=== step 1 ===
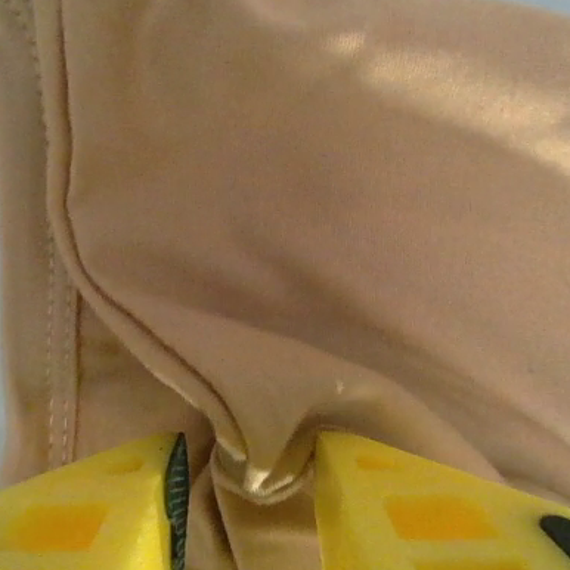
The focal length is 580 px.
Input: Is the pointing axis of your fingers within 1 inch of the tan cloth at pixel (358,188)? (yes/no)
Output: No
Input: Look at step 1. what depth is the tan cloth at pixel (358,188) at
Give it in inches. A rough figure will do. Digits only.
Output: 4
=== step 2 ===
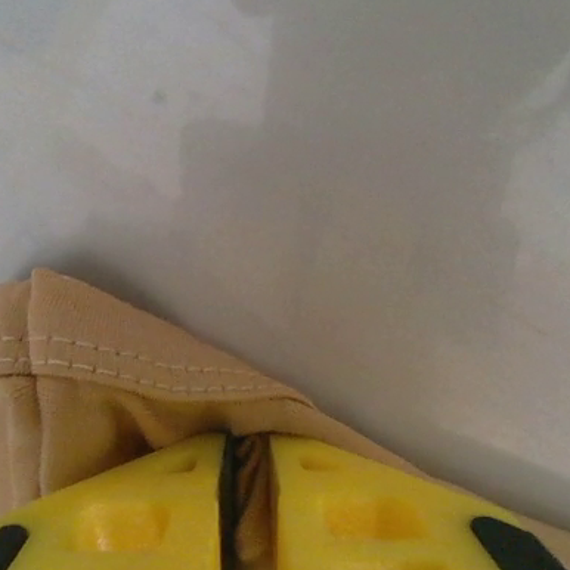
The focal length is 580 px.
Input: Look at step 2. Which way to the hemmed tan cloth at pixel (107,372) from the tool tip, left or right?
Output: left
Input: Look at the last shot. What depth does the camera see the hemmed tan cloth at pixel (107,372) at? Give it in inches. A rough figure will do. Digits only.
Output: 3
